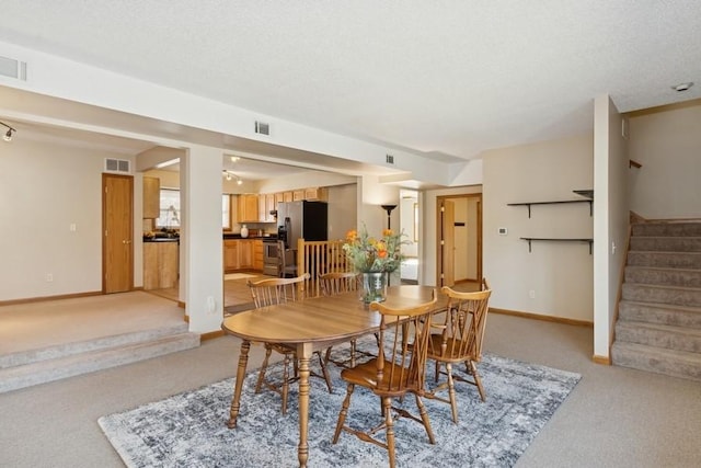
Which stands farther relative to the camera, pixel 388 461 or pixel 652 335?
pixel 652 335

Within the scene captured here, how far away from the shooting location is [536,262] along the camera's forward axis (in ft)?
18.0

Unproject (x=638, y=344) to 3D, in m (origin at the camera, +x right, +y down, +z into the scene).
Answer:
(2.93, 1.13, 3.72)

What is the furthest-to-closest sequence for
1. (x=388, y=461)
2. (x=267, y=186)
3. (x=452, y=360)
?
(x=267, y=186)
(x=452, y=360)
(x=388, y=461)

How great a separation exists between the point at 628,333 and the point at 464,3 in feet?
12.1

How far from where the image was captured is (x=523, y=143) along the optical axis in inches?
215

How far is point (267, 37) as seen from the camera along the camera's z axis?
2.42 metres

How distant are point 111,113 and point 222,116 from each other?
3.04 ft

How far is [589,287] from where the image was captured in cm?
502

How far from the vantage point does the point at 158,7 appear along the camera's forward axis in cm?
207

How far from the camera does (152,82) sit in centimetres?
309

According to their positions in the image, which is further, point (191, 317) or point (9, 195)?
point (9, 195)

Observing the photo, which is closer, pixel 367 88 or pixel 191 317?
pixel 367 88

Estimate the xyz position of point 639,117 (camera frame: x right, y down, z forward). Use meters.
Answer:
(4.19, -1.69, 5.31)

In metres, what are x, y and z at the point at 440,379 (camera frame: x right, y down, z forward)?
(0.80, 1.29, 3.24)

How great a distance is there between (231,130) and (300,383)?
2623 mm

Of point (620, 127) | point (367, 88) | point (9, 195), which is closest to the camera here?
point (367, 88)

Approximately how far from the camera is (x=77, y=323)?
169 inches

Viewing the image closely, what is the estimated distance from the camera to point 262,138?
3936 mm

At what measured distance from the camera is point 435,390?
261 centimetres

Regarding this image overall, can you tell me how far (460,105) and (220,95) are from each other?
237cm

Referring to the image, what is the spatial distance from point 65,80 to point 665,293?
6.03m

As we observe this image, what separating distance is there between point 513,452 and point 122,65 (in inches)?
150
